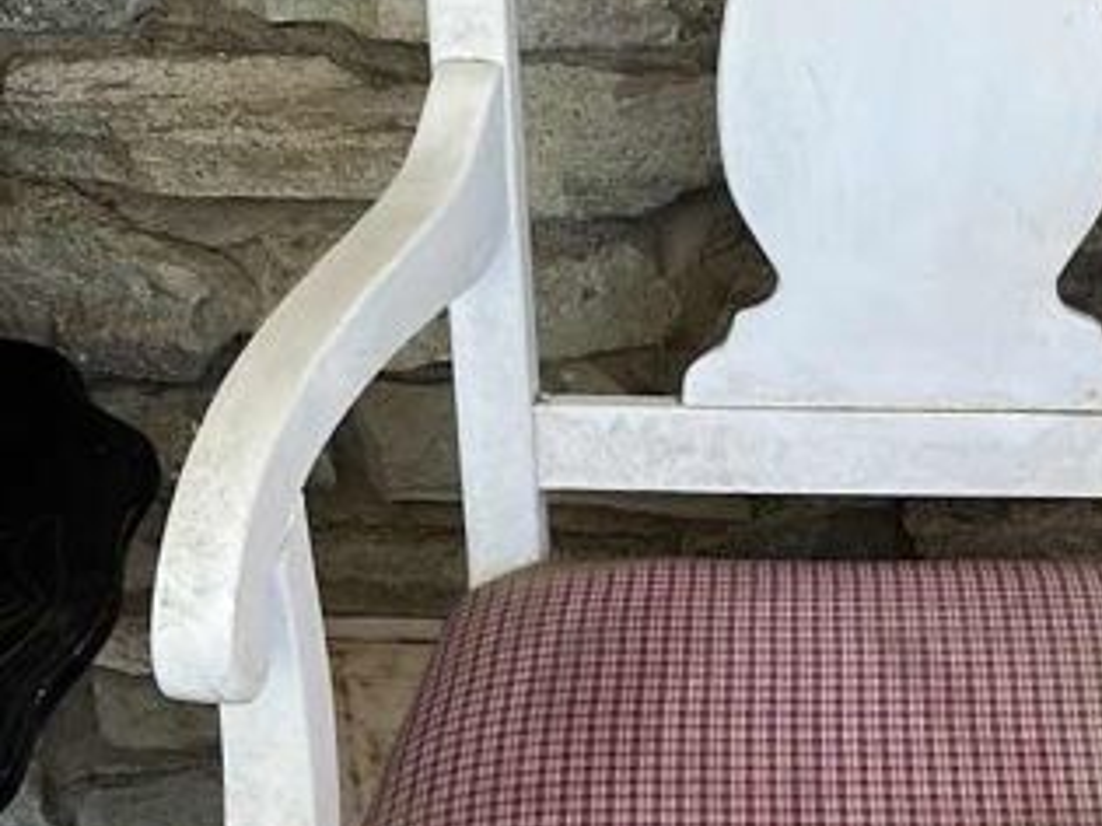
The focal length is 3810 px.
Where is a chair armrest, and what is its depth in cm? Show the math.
Position in the image: (323, 383)
Edges: (162, 684), (498, 68)
Apparent size = √((498 − 162)² + (684 − 68)²) = 702 px
Physical size ≈ 28.9 cm
Distance = focal length × physical size ÷ apparent size = 3810 × 28.9 ÷ 702 = 156.9 cm
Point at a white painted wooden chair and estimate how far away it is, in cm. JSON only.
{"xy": [893, 677], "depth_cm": 174.2}
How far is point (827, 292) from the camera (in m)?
1.83
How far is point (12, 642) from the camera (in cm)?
176.4
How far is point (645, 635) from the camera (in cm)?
176.0
